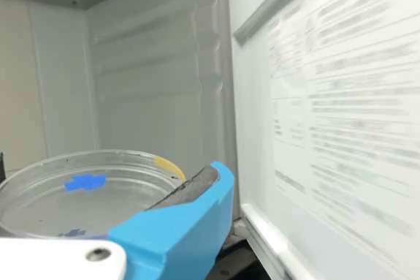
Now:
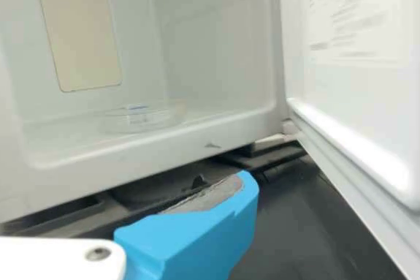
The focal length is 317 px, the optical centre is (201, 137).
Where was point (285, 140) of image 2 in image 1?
[235, 241]
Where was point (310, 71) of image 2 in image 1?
[275, 196]
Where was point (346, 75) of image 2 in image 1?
[338, 244]
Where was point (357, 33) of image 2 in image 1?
[357, 212]
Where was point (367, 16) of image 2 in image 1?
[375, 207]
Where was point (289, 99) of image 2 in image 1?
[243, 204]
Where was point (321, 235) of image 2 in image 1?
out of view
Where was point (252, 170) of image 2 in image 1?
out of view
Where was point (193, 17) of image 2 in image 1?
[136, 99]
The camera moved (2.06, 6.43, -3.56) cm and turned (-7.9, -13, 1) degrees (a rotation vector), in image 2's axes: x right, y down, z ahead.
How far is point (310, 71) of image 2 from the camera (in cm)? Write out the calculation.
Match in image 1: (275, 196)
Lens distortion: small
Without the rotation = (275, 196) rotated by (7.9, 13, -1) degrees = (355, 152)
Shift in y = 152 - 71 = 81 px
Pixels from centre = 152 - 137 = 15 px
Depth = (focal length * move down - pixels from centre * move ahead) / shift = (317 * 6.43 - 15 * (-3.56)) / 81 = (2038.31 - (-53.4)) / 81 = 2091.71 / 81 = 25.8 cm
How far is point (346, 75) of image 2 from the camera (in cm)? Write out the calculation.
Match in image 1: (338, 244)
Lens distortion: small
Without the rotation = (338, 244) rotated by (7.9, 13, -1) degrees = (429, 205)
Shift in y = 205 - 75 = 130 px
Pixels from centre = 205 - 137 = 68 px
Depth = (focal length * move down - pixels from centre * move ahead) / shift = (317 * 6.43 - 68 * (-3.56)) / 130 = (2038.31 - (-242.08)) / 130 = 2280.39 / 130 = 17.5 cm
